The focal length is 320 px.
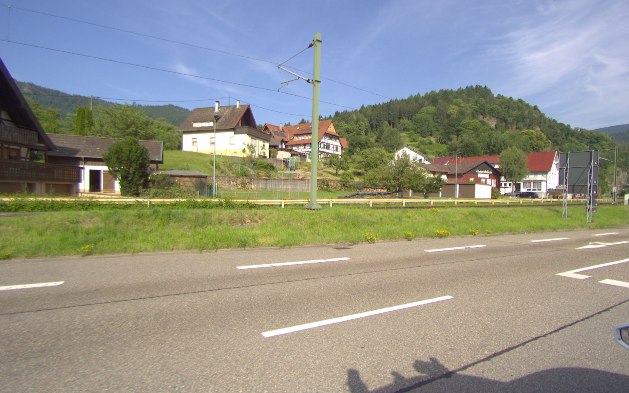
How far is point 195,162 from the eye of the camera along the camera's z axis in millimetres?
41392

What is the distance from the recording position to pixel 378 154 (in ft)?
194

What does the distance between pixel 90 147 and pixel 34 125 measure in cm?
512

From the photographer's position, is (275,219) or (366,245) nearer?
(366,245)

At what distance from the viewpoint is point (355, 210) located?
13.7 meters

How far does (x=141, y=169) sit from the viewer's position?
28.5 m

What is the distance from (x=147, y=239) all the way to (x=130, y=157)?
74.4ft

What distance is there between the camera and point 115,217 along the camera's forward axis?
9.25m

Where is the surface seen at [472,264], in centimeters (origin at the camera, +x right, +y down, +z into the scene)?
(338, 136, 702)

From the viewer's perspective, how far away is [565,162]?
23.2 meters

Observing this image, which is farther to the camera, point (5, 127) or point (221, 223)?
point (5, 127)

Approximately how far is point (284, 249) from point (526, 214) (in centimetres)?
1859

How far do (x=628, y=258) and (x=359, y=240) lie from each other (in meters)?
6.93

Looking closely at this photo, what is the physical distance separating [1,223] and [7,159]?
17.7 m

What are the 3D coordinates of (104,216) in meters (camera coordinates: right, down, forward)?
(-5.95, 0.49, 9.02)

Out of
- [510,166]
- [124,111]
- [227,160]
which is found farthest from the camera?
[510,166]

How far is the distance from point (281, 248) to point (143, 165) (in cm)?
2527

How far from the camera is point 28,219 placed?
318 inches

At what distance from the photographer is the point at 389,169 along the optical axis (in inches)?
1696

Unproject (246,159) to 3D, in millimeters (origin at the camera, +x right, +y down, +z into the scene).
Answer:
(-10764, -5842, 49441)

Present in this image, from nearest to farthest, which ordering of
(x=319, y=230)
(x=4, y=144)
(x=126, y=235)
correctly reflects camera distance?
(x=126, y=235) < (x=319, y=230) < (x=4, y=144)

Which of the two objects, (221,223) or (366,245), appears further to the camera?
(221,223)

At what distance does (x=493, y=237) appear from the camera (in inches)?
474
